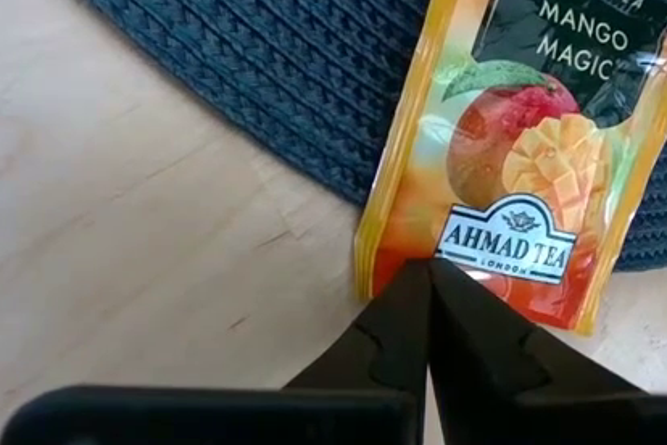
Width-wise, the brand label at (x=503, y=241) comes in at 17mm.
The depth at the mango packet is 106mm.
